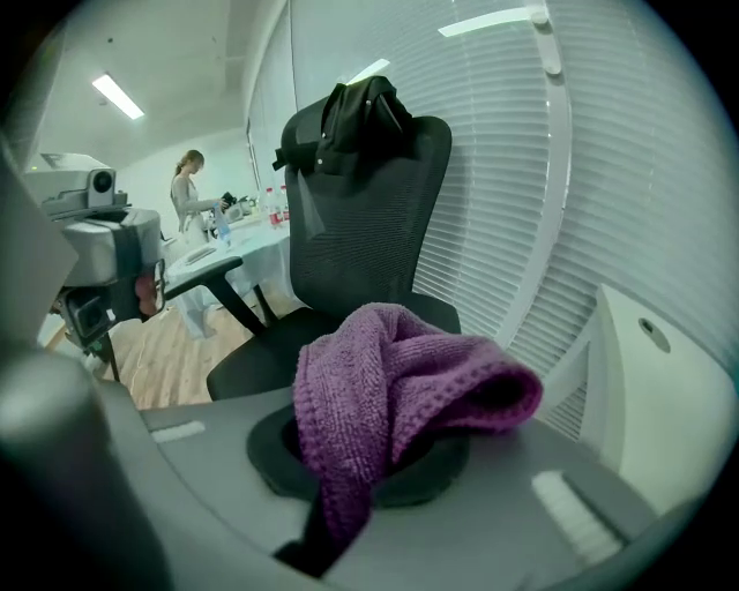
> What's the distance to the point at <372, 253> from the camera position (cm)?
about 43.6 centimetres
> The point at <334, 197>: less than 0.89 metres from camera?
yes
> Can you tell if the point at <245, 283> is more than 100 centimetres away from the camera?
no
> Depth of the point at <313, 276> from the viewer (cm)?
about 54.8 centimetres
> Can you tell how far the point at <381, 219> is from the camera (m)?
about 0.399 metres
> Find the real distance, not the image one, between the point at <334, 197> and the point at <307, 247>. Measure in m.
about 0.173 metres
